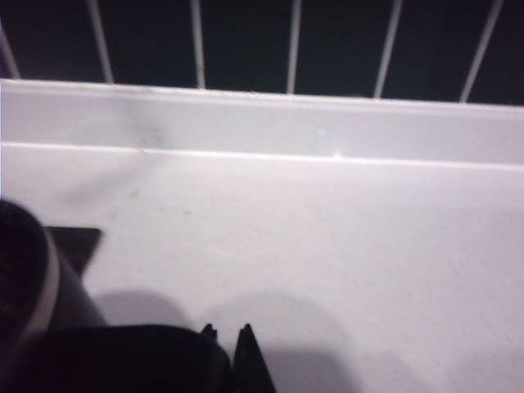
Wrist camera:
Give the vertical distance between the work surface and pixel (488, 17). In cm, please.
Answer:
12.7
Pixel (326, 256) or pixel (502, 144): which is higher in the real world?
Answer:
pixel (502, 144)
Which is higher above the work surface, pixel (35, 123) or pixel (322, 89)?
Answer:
pixel (322, 89)
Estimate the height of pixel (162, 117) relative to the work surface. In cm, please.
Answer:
3.5
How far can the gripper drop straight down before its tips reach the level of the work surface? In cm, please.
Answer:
9.8
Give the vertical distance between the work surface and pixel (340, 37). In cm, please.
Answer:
10.5
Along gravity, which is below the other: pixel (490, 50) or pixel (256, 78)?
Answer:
pixel (256, 78)
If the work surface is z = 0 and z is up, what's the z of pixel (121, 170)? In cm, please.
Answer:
0.0
